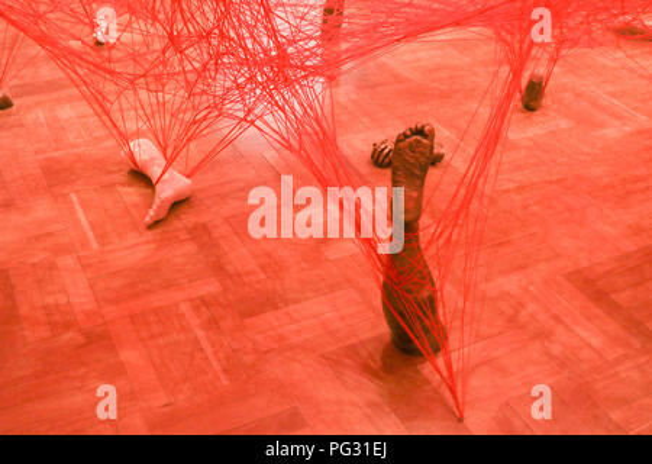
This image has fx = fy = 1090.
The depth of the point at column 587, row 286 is 2.59 m.
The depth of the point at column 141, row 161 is 2.92 m.
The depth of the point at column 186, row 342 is 2.40 m.
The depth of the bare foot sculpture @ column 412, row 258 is 2.25 m.
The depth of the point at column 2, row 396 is 2.26 m.
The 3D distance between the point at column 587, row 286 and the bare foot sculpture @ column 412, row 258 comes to 0.57 m.
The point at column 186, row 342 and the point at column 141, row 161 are 0.71 m apart.
